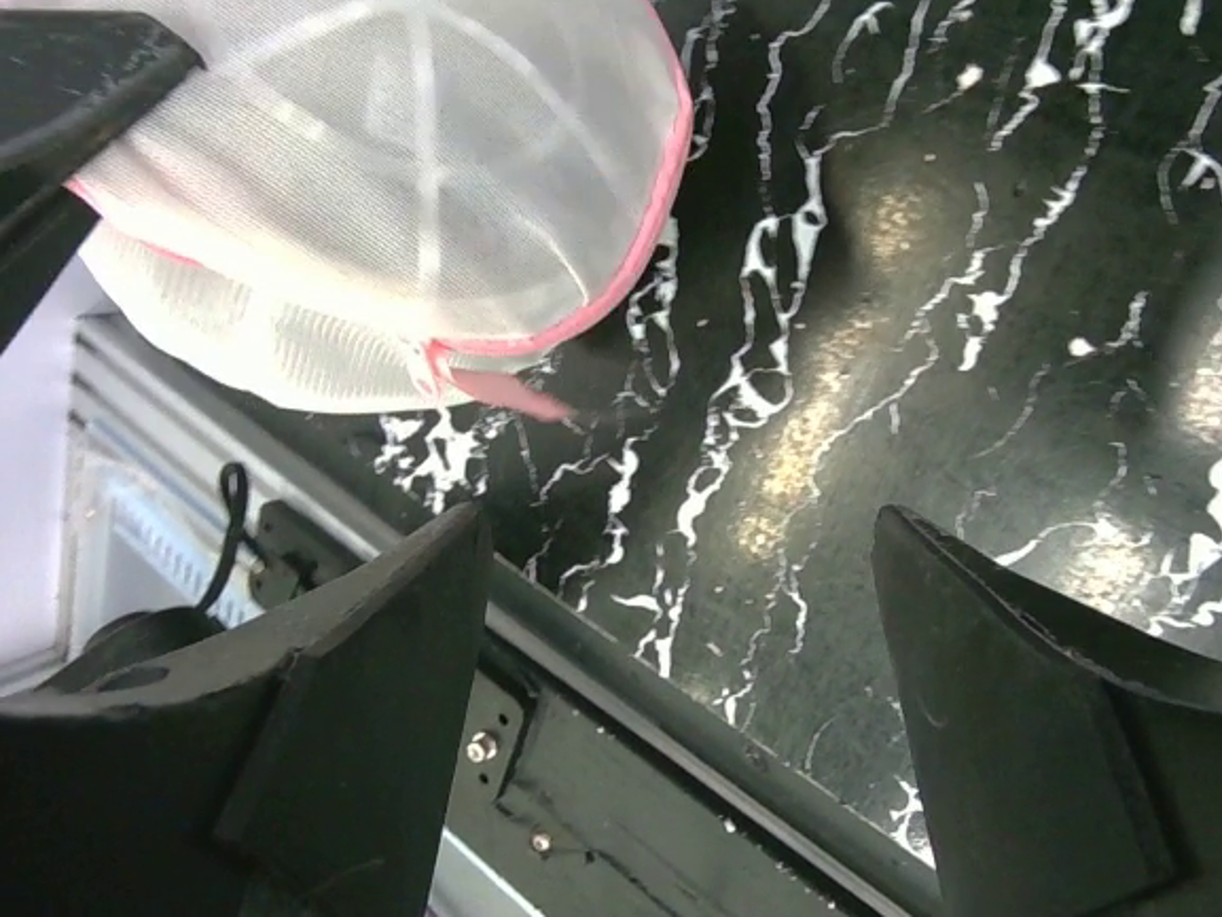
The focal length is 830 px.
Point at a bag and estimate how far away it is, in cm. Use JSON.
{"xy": [361, 134], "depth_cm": 17.8}
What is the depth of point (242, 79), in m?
0.167
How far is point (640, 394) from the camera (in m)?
0.335
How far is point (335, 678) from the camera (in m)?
0.086
